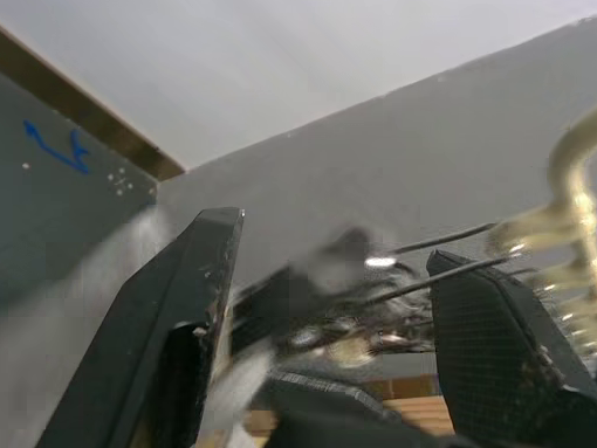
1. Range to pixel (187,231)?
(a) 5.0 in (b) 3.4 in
b
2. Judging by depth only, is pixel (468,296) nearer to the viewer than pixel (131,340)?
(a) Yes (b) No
b
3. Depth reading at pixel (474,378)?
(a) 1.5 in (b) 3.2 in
b
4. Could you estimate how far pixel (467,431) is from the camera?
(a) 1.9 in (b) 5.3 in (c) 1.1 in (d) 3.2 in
d
